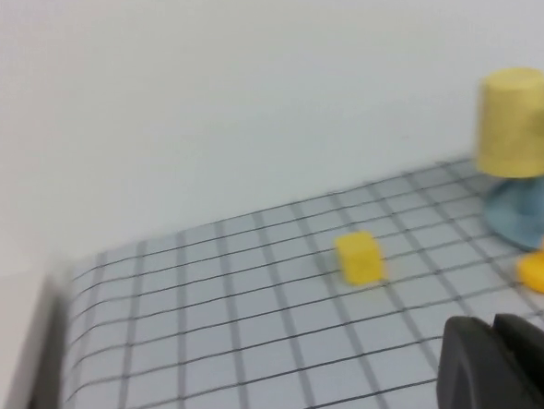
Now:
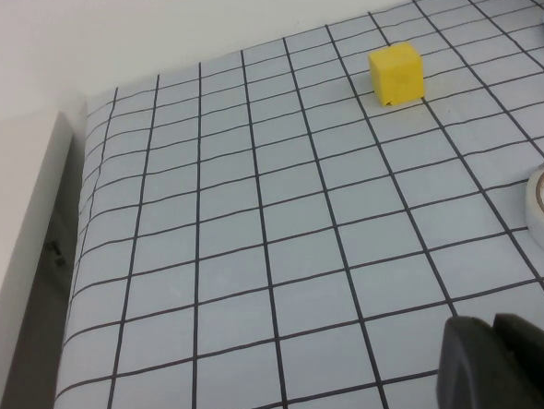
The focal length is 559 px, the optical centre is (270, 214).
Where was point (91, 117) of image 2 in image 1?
[77, 281]
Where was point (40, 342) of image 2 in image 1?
out of view
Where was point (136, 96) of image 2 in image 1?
[120, 262]
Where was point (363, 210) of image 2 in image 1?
[334, 393]
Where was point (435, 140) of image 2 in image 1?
[395, 323]
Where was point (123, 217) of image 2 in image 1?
[105, 392]
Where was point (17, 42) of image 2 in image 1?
[13, 212]
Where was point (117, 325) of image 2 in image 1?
out of view
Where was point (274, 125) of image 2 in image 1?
[250, 298]
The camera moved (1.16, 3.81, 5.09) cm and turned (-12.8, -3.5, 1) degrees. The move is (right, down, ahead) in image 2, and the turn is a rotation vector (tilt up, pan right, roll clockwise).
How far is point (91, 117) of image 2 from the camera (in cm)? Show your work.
Same point in image 1: (77, 281)
Lens distortion: small
Without the rotation = (77, 281) rotated by (12.8, 3.5, -1) degrees = (115, 158)
Parallax in y = 158 - 117 = 41 px
Pixels from centre = 158 - 214 = -56 px
Depth = (focal length * move down - pixels from centre * move ahead) / parallax = (559 * 3.81 - (-56) * 5.09) / 41 = (2129.79 - (-285.04)) / 41 = 2414.83 / 41 = 58.9 cm
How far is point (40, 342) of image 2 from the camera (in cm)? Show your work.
Same point in image 1: out of view, so can't triangulate
Depth by eye ~ 56.2 cm
